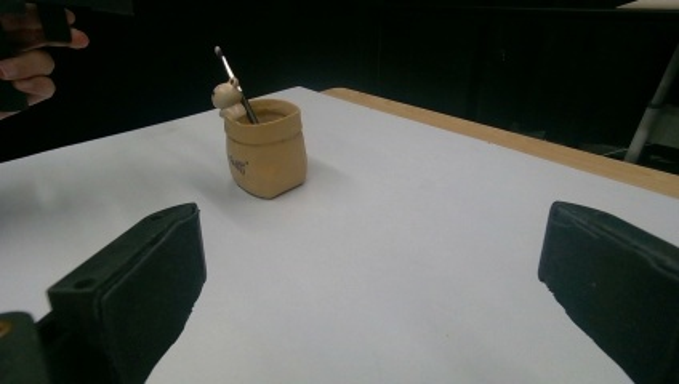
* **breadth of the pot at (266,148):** 7 cm
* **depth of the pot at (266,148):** 32 cm
